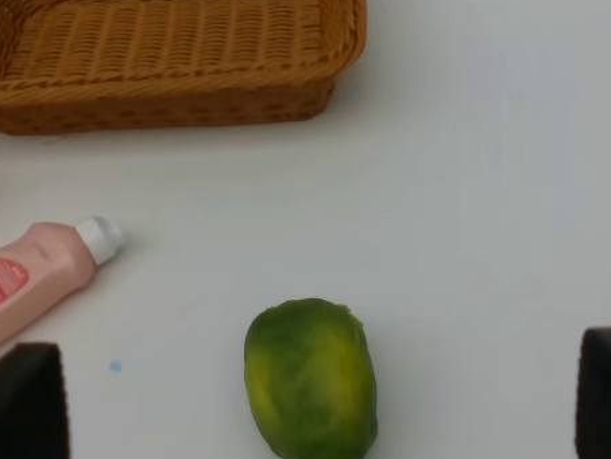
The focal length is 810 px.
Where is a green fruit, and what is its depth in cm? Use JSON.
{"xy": [310, 385], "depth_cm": 35.6}
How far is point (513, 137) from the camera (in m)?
0.53
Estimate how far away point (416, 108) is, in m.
0.56
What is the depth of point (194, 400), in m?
0.42
